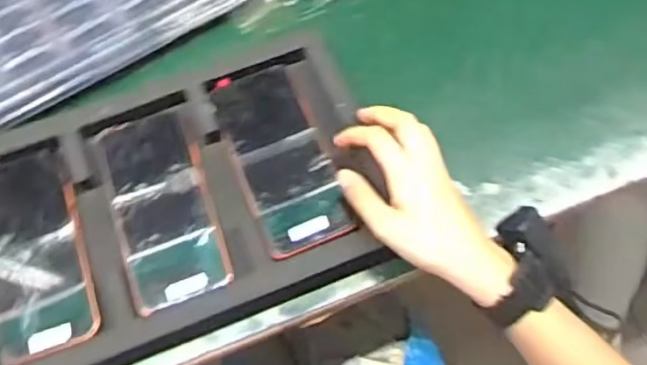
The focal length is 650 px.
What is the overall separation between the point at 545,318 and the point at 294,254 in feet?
0.661

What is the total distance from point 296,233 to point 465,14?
11.51 inches

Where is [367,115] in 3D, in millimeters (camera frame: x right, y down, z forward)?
(37, -57, 553)

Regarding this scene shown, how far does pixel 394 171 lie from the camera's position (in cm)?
50.6

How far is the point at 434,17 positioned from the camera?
66.2 centimetres

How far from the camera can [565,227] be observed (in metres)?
1.124

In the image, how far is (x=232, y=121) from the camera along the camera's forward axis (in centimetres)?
58.4

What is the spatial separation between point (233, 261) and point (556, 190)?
0.944 feet

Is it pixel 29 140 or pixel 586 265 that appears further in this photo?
pixel 586 265

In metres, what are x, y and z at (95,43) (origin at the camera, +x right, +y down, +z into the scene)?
(-0.207, -0.126, 0.592)

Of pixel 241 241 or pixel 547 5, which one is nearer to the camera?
pixel 241 241

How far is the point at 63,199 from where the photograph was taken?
22.00 inches

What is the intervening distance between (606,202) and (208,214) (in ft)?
2.474

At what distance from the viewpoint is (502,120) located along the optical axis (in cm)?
61.6

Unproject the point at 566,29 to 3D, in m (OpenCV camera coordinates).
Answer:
(0.242, -0.152, 0.651)

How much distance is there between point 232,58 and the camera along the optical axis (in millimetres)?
613

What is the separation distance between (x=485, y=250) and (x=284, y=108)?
0.218 m

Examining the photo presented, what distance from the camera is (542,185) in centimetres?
58.0

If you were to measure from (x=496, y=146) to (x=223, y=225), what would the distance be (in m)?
0.260

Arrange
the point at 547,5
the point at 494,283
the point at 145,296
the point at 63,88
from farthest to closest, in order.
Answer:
1. the point at 547,5
2. the point at 63,88
3. the point at 145,296
4. the point at 494,283

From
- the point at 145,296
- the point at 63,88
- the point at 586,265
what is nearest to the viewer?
the point at 145,296

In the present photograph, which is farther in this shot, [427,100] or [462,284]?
[427,100]

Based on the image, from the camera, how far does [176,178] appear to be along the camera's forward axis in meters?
0.567
